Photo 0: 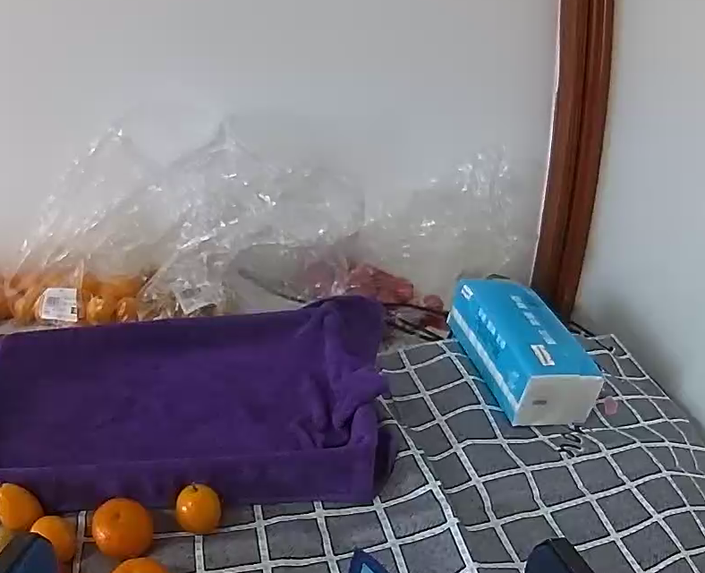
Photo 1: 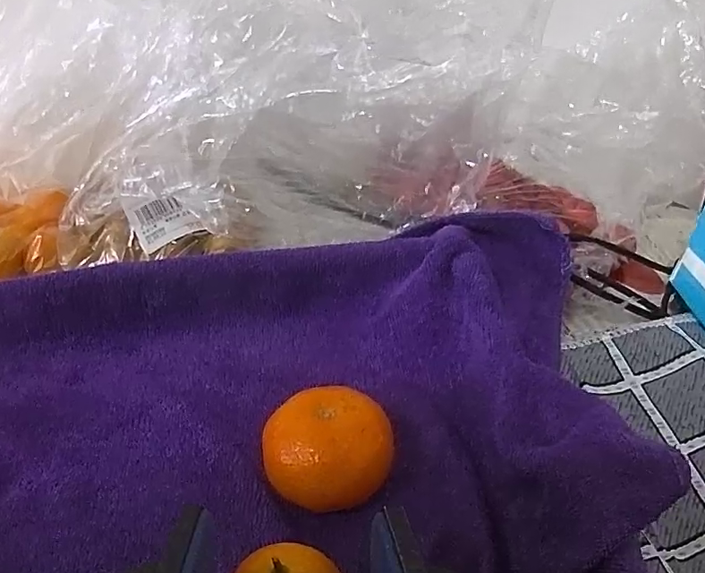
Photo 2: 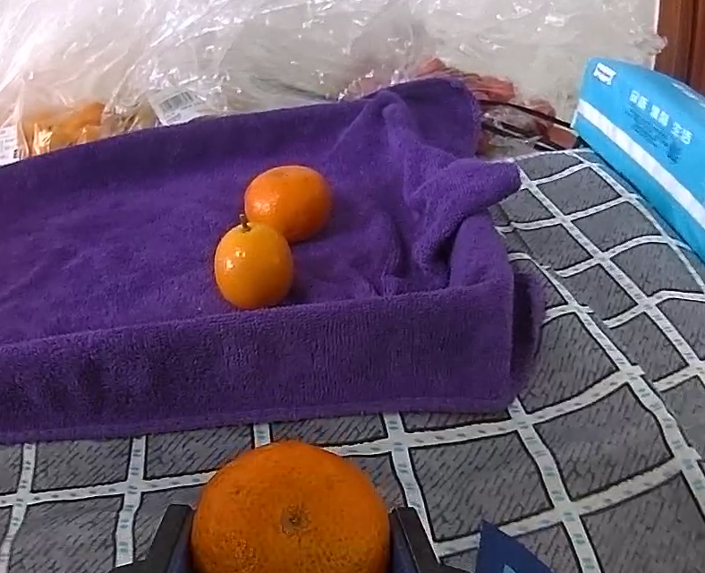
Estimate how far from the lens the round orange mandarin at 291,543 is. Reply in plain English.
Roughly 3.6 inches.
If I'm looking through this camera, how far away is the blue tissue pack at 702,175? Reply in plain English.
9.0 inches.
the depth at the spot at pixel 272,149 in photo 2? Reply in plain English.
Approximately 12.7 inches.
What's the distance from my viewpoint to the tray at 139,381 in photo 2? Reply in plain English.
Maybe 6.3 inches.
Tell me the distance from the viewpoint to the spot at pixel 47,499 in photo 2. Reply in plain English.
About 5.8 inches.
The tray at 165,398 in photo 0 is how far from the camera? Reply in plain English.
The depth is 17.6 inches.
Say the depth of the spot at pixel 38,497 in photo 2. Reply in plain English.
It's about 5.9 inches away.
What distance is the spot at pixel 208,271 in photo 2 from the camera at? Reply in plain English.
Somewhere near 9.2 inches.
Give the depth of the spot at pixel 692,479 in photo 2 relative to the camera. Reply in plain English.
Roughly 5.2 inches from the viewpoint.
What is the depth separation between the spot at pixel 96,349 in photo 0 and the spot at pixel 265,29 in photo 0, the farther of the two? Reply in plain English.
Approximately 3.9 inches.
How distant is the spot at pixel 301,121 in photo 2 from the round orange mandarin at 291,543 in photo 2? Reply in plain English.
10.9 inches
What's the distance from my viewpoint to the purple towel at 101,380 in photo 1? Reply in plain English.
About 8.1 inches from the camera.
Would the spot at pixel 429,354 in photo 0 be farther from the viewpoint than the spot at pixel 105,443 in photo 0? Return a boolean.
true
